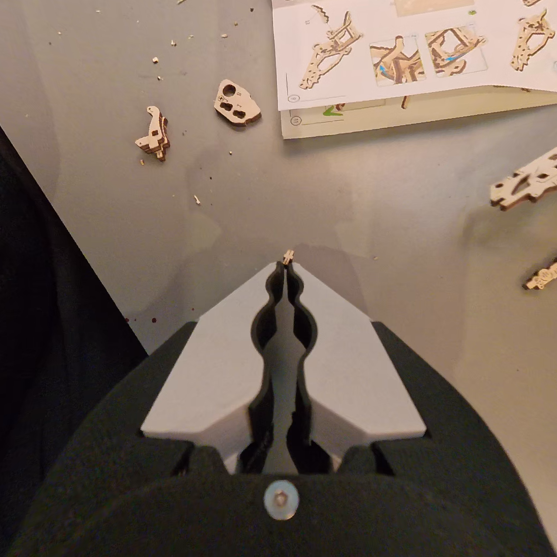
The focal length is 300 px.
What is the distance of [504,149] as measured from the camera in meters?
0.161

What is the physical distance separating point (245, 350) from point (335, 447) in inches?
1.31

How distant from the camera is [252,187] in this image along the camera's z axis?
17.7cm

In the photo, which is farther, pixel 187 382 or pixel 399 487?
pixel 187 382

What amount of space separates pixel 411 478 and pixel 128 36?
278mm

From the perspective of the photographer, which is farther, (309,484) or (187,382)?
(187,382)

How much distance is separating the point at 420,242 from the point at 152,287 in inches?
5.96

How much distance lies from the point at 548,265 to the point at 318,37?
0.177m

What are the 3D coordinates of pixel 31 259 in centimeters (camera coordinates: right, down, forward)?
(-14.8, -1.0, 18.3)

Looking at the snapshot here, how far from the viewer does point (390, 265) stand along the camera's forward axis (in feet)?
0.520

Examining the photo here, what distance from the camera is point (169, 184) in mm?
185

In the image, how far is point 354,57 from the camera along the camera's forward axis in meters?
0.171

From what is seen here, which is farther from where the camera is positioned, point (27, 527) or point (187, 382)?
point (187, 382)

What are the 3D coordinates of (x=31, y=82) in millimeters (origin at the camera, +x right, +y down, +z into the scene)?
(-165, -130, 211)

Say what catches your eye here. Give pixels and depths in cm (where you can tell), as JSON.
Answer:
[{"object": "narrow strip", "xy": [554, 274], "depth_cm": 14.2}, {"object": "open instruction booklet", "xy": [430, 38], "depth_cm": 16.7}, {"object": "tiny wooden peg", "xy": [288, 257]}]

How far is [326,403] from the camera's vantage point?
0.223ft

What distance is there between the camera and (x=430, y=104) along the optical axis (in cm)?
17.1

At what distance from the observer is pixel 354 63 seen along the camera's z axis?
169 mm
